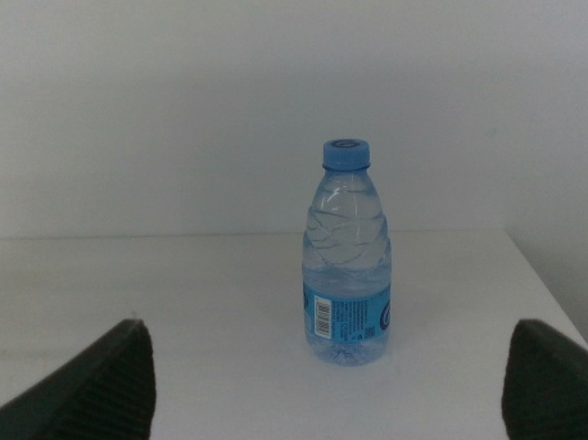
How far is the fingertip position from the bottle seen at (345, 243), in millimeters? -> 276 mm
